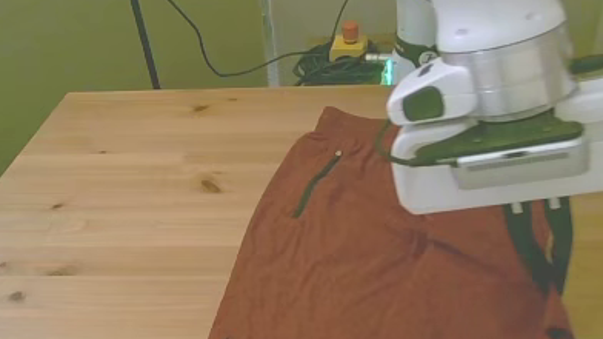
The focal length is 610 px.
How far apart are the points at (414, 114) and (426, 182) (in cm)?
6.2
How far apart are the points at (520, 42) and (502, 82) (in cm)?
2.8
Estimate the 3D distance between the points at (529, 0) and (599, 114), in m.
0.094
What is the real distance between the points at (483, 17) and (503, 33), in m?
0.016
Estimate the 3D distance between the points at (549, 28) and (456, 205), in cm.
15.1
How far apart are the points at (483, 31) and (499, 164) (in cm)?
10.5
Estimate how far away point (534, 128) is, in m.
0.413
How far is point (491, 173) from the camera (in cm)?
44.6
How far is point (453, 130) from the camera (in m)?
0.430
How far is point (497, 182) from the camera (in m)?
0.447
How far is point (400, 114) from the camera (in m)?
0.434
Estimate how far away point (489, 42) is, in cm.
38.6
